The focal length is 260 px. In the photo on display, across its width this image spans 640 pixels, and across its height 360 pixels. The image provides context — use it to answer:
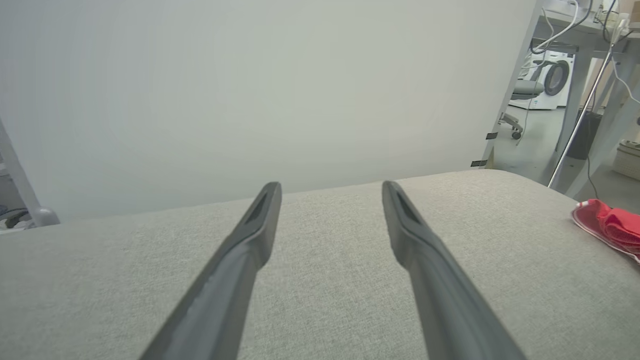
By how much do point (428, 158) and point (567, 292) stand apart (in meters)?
0.522

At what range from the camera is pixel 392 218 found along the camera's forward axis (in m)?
0.090

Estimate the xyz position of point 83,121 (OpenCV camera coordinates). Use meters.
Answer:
(-0.472, -0.117, 0.493)

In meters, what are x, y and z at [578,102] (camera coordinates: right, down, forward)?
(1.180, -0.351, 1.106)

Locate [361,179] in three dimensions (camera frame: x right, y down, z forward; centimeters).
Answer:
(11.7, -0.3, 73.3)

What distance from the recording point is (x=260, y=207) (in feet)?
0.302

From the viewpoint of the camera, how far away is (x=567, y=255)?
331 millimetres

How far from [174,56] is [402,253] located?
565 mm

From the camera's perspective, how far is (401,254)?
3.25 inches

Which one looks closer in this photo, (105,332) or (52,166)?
(105,332)

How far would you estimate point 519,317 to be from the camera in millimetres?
246

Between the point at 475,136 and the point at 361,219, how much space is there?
23.52 inches

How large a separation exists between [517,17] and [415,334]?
786mm

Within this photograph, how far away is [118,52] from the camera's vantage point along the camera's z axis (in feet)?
1.488

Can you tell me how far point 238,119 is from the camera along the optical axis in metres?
0.568

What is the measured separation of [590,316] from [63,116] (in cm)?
85.8

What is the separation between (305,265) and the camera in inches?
11.46

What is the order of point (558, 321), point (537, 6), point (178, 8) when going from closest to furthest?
1. point (558, 321)
2. point (178, 8)
3. point (537, 6)

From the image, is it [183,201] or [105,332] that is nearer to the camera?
[105,332]

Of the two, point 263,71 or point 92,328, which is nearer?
point 92,328

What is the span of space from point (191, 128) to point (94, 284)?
0.372m

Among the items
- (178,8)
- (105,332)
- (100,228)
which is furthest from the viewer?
(178,8)

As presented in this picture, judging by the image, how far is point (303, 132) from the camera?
621 mm
